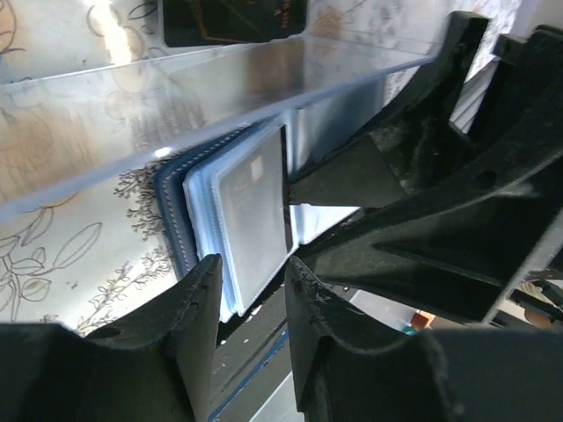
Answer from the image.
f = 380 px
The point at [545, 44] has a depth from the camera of six inches.
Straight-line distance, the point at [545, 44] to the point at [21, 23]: seven inches.
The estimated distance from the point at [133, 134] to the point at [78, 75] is one inch.
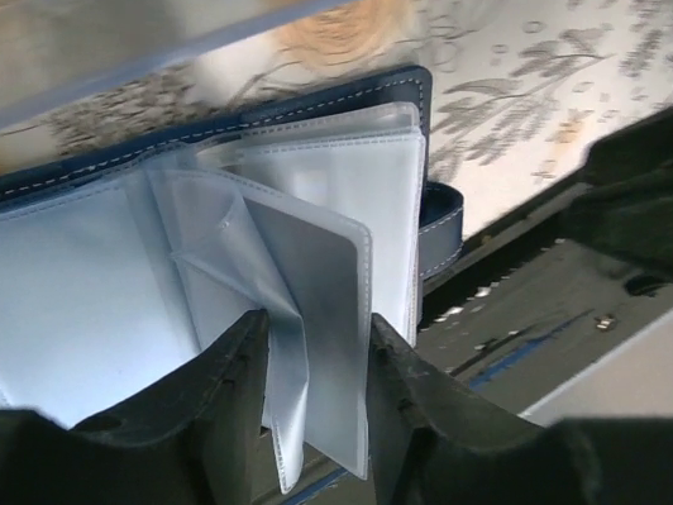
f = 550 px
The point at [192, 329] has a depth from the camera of seven inches.
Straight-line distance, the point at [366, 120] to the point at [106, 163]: three inches.
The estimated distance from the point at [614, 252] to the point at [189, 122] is four inches.
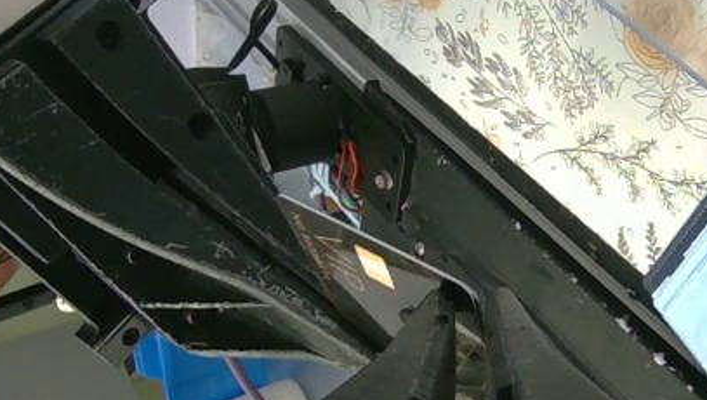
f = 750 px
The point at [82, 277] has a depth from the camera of nine inches.
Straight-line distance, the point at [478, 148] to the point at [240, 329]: ten inches.
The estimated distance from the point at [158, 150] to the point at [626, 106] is nine inches.
